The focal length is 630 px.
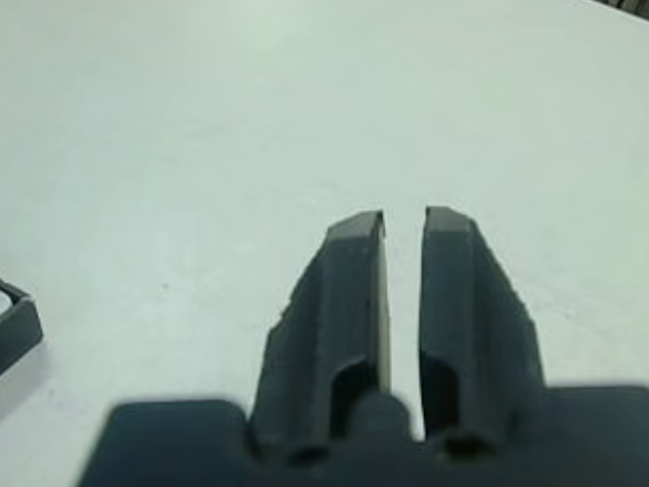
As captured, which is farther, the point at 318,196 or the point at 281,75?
the point at 281,75

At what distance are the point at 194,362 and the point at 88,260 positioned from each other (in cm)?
6.7

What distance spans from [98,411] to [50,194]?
0.116 metres

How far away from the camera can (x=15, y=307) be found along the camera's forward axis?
21.5cm

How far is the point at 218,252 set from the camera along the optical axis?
0.278 m

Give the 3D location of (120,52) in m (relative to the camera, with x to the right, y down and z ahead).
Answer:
(-0.119, -0.113, 0.390)

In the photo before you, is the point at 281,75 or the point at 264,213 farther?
the point at 281,75

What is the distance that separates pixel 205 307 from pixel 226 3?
0.928 ft

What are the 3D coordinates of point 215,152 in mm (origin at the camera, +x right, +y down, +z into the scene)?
(-54, -46, 330)

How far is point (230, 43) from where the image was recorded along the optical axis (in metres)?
0.417

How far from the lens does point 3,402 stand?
21.5cm

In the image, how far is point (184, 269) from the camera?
0.878ft

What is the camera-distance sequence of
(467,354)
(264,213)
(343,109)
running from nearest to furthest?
(467,354), (264,213), (343,109)

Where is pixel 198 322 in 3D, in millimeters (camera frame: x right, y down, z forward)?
(-47, 30, 249)

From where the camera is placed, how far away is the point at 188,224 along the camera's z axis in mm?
287

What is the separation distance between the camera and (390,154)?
1.147ft

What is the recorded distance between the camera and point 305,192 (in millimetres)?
316

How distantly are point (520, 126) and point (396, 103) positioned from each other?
8.1 cm

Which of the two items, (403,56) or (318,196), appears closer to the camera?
(318,196)

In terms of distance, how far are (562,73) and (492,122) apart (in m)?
0.111

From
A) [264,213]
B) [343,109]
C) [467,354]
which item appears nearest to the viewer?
[467,354]

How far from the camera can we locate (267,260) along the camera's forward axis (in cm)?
27.8

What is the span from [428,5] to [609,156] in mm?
217
